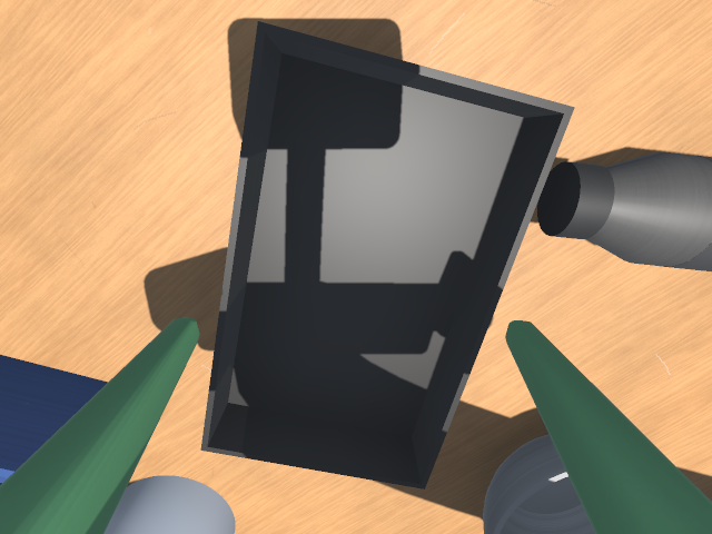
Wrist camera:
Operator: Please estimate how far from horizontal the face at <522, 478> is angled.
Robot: approximately 86°
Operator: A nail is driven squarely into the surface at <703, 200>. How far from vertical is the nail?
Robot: approximately 19°
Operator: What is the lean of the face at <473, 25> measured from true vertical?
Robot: approximately 90°
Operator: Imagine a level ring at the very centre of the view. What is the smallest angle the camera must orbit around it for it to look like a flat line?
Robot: approximately 71°
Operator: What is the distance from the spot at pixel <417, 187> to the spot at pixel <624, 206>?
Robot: approximately 7.9 centimeters
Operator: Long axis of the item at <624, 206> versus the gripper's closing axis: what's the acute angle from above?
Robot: approximately 6°
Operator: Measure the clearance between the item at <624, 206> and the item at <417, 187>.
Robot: approximately 1.1 centimeters
